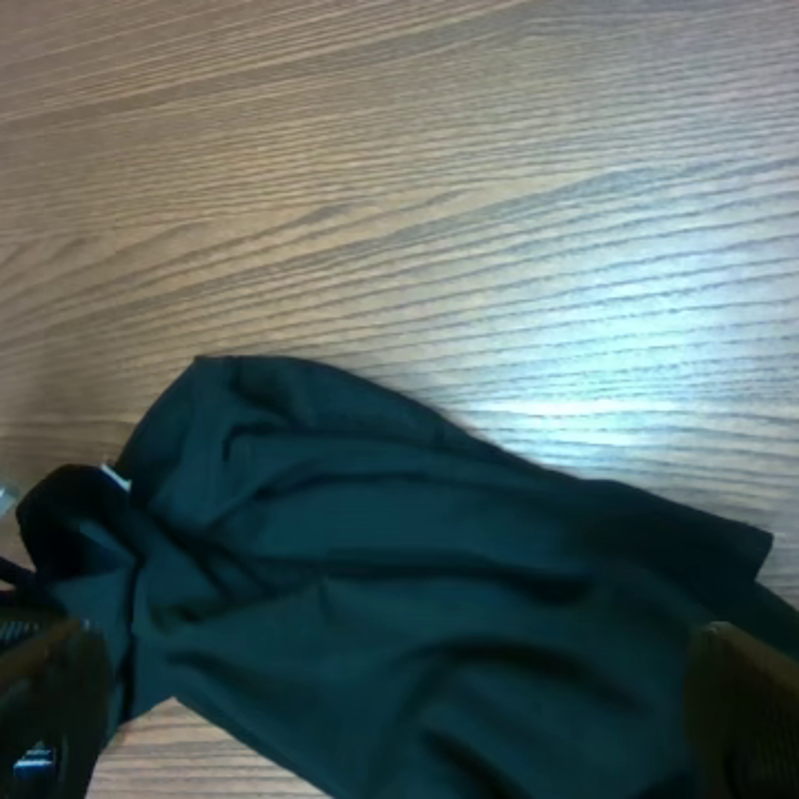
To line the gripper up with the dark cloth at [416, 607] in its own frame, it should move 11 mm right and 188 mm down.
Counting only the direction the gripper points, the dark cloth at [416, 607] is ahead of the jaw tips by 228 mm.
